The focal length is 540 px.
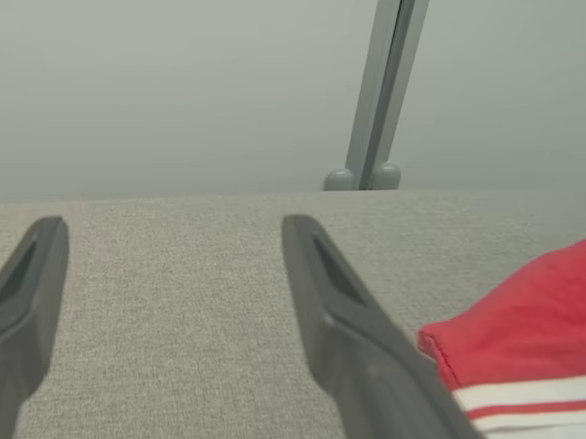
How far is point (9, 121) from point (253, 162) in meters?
0.315

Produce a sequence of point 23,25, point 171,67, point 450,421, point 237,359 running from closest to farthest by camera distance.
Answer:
point 450,421, point 237,359, point 23,25, point 171,67

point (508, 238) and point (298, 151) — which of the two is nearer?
point (508, 238)

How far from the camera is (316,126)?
0.725m

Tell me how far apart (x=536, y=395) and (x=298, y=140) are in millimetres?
541

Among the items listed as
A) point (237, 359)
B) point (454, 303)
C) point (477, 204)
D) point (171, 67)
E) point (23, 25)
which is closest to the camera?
point (237, 359)

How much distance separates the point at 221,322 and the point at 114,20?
434 millimetres

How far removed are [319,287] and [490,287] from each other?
0.916ft

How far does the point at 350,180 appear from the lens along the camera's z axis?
0.784m

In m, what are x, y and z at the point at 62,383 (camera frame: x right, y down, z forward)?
(-0.104, 0.076, 0.236)

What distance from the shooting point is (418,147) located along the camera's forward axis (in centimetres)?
79.8

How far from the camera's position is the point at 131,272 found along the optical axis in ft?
1.033

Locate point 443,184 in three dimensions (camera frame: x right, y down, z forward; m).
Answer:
(0.214, -0.052, 0.842)

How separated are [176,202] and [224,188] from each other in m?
0.320

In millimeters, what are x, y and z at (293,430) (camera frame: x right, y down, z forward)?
(-1, 89, 235)

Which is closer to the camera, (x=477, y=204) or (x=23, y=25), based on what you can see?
(x=477, y=204)

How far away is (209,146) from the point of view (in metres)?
0.696

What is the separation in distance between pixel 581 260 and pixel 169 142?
1.669 feet

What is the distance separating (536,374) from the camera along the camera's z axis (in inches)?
8.93

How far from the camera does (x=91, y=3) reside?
1.839ft

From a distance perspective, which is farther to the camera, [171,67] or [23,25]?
[171,67]

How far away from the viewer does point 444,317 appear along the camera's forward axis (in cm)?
31.3

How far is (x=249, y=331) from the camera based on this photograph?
0.283 m
